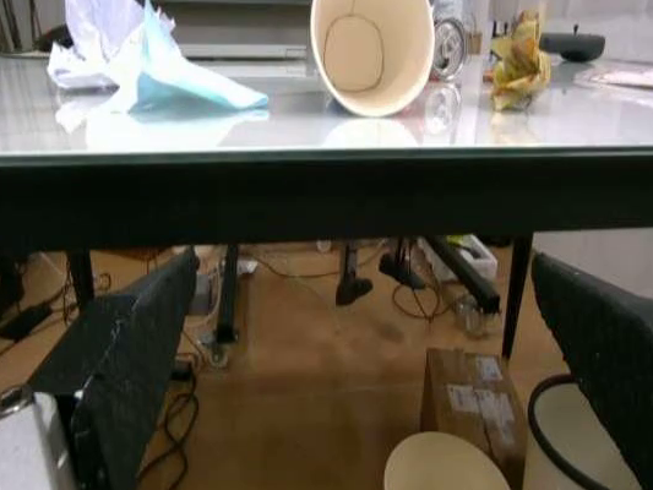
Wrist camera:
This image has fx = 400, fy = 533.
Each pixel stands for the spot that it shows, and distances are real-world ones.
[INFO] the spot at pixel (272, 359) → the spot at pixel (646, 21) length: 1.6 m
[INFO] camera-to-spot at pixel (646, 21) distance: 1.4 m
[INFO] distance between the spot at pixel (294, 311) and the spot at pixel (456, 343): 0.6 m
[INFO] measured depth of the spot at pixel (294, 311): 1.6 m
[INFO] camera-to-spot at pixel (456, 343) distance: 1.5 m
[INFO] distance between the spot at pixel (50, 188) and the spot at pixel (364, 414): 1.1 m
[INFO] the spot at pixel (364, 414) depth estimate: 1.2 m
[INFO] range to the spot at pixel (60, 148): 0.2 m
